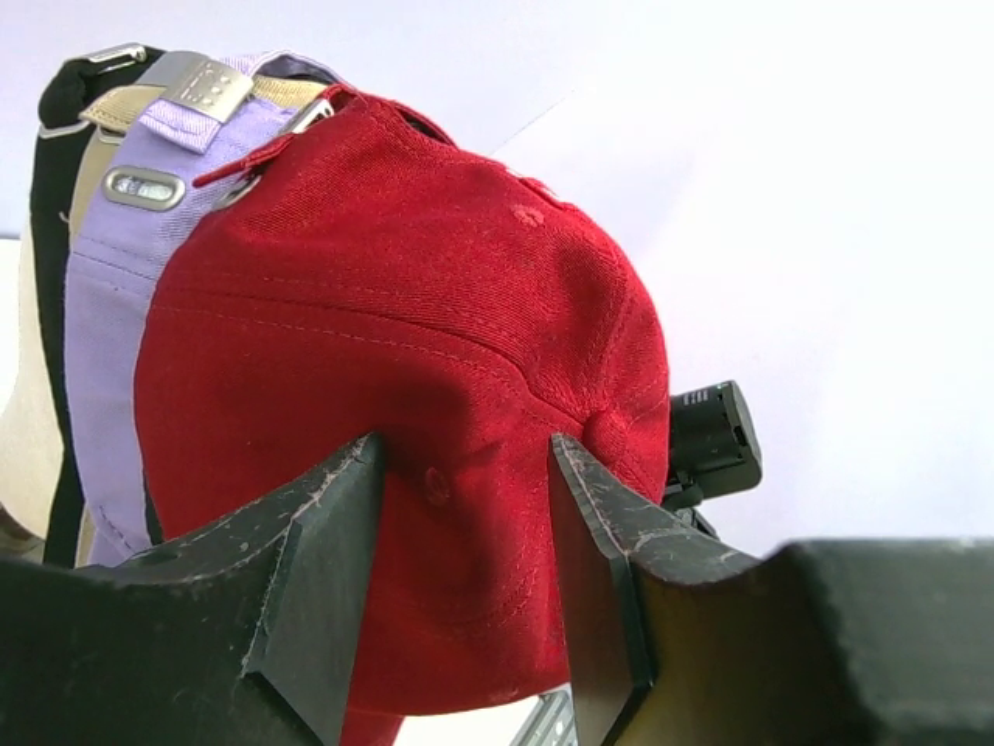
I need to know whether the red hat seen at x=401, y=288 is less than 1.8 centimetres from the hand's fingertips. No.
